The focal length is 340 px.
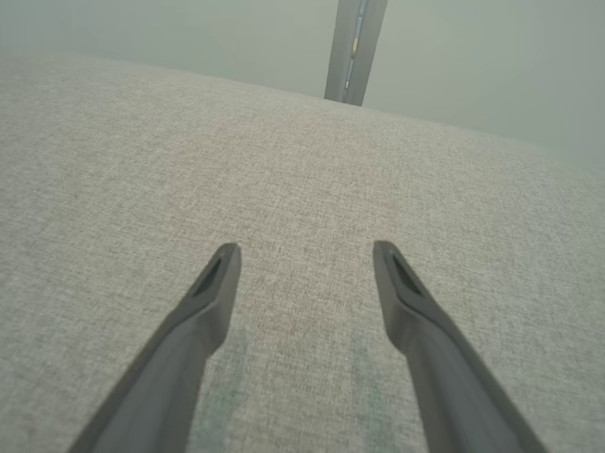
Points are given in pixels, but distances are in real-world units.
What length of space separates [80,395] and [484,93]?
26.02 inches

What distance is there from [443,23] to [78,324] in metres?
0.611

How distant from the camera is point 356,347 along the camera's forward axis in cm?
13.2

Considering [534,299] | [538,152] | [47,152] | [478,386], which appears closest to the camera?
[478,386]

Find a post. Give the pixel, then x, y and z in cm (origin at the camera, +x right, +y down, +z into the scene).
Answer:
(356, 44), at (9.0, -30.8, 56.0)

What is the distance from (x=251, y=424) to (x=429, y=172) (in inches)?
7.63

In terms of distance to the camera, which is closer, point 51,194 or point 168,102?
point 51,194

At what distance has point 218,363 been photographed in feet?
0.394

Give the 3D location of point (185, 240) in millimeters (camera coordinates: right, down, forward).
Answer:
(-56, 7, 158)

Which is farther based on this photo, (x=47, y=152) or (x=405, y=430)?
(x=47, y=152)

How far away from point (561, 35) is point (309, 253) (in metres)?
0.587

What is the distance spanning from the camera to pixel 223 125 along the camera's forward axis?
244mm

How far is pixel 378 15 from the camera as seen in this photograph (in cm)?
52.6

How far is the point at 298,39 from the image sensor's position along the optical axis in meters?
0.566

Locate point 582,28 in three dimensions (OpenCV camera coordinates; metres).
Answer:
(0.412, -0.292, 0.477)

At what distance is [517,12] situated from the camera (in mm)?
484

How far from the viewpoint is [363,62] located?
57.6 centimetres

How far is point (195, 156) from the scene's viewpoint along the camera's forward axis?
208 mm
